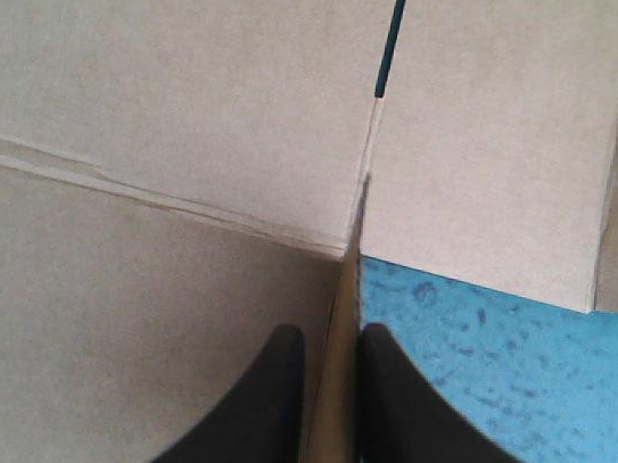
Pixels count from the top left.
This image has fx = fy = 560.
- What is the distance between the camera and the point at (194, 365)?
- 19.3 cm, roughly.
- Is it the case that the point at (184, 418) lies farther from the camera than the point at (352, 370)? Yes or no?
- yes
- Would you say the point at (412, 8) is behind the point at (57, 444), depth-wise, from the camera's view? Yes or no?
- yes
